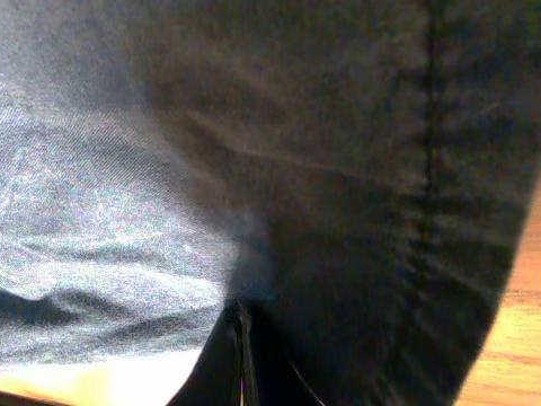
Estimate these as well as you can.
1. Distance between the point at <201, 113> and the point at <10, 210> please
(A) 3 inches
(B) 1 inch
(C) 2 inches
(C)
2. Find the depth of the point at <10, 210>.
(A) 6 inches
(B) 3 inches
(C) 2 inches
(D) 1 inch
(B)
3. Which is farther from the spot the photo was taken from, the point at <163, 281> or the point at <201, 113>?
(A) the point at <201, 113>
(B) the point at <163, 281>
(B)
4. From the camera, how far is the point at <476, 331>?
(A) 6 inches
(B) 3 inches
(B)
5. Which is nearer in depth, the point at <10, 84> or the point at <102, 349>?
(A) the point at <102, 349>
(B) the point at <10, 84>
(B)
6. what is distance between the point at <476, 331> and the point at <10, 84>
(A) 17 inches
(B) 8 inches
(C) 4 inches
(C)
